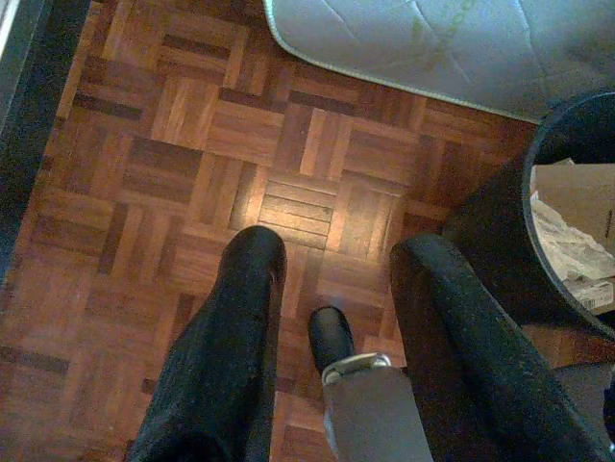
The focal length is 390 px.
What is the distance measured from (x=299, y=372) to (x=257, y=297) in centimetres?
59.9

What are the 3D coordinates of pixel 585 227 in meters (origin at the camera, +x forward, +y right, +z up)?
(0.503, 0.361, 0.003)

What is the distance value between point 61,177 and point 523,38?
2.302 ft

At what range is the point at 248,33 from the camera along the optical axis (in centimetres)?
67.2

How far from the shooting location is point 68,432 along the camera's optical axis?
23.51 inches

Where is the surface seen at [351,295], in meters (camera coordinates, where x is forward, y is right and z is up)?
(0.647, 0.071, -0.107)

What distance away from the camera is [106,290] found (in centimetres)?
62.0

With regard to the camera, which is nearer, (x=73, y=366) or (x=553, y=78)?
(x=553, y=78)

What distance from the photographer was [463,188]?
671 mm

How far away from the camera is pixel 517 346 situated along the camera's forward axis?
6.2 centimetres

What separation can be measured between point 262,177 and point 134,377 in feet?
1.231

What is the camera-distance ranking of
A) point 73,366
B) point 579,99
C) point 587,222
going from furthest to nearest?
point 73,366
point 587,222
point 579,99

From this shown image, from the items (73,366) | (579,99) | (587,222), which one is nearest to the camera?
(579,99)

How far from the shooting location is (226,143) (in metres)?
0.653

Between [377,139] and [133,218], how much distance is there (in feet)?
1.396

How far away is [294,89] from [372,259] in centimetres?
31.6

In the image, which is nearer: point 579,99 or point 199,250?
point 579,99

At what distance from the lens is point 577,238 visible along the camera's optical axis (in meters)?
0.495

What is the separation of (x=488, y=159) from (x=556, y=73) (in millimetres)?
175

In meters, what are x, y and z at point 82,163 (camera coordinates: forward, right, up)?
(0.638, -0.369, 0.109)

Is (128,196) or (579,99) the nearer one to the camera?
(579,99)

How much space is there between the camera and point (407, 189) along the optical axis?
0.666m

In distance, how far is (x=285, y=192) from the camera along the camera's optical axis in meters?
0.653
